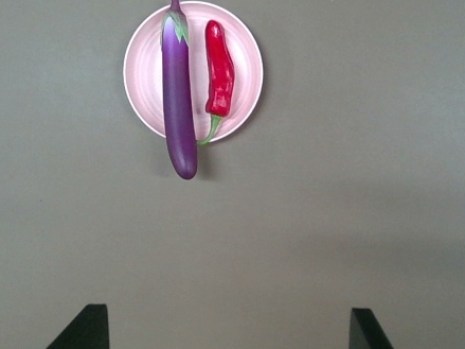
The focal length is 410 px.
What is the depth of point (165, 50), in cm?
54.8
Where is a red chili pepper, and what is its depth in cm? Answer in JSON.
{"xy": [220, 65], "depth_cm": 56.6}
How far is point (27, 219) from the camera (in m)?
0.634
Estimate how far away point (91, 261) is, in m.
0.640
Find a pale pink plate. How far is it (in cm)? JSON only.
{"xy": [142, 70], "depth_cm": 59.8}
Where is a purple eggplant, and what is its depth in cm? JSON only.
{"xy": [178, 110], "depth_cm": 55.0}
